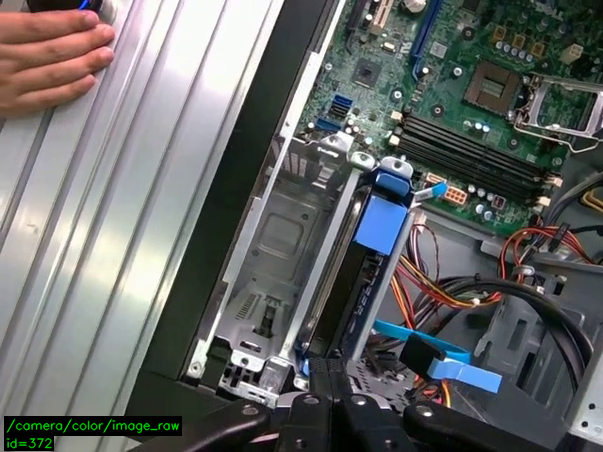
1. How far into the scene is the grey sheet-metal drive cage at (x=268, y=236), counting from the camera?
Around 34.9 cm
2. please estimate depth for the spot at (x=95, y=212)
Around 35.1 cm
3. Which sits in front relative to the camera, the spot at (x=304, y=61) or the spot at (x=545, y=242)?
The spot at (x=304, y=61)
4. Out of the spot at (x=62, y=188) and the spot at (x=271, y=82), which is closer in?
The spot at (x=271, y=82)
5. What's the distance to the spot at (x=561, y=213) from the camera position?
Around 33.0 cm
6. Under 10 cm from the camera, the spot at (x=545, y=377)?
No
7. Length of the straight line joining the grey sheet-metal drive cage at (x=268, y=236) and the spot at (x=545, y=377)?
Around 27.1 cm
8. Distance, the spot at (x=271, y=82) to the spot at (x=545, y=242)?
Around 28.1 cm
